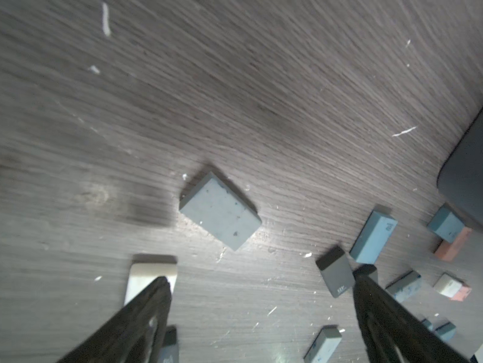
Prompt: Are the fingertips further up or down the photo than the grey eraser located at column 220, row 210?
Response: down

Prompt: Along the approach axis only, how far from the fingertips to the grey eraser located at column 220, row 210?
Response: approximately 3.0 cm

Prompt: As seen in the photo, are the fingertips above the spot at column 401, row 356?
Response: yes

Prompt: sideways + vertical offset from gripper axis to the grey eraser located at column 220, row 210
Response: 2.1 cm left, then 2.0 cm up

